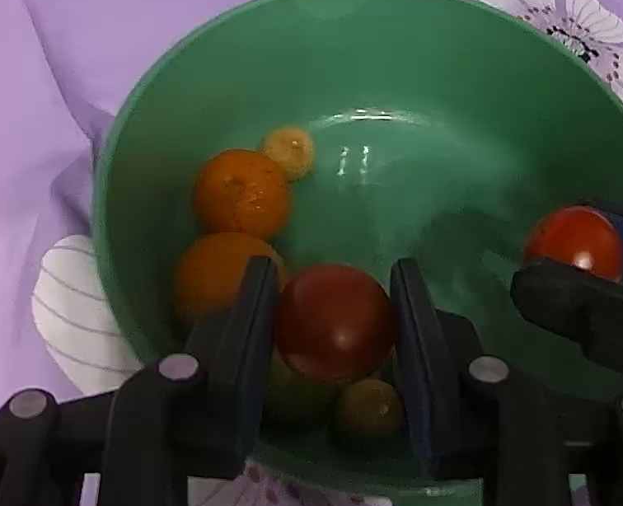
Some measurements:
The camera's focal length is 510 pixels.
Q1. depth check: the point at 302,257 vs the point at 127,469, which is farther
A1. the point at 302,257

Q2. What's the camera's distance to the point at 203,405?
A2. 8.0 centimeters

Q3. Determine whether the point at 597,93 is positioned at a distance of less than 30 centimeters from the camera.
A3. yes

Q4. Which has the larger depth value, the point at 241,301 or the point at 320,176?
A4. the point at 320,176

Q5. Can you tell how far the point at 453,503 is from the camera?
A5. 11.5 centimeters

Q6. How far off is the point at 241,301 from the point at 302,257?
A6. 12.3 centimeters

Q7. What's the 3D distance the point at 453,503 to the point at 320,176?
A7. 16.8 centimeters

